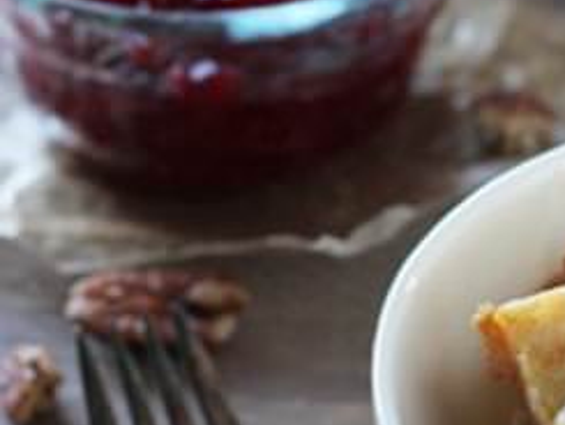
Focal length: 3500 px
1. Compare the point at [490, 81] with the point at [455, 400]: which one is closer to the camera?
point at [455, 400]
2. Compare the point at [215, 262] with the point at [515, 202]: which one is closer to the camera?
point at [515, 202]
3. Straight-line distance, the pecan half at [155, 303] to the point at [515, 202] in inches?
3.6
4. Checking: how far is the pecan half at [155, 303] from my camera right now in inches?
24.6
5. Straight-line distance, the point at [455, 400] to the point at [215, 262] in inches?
4.4
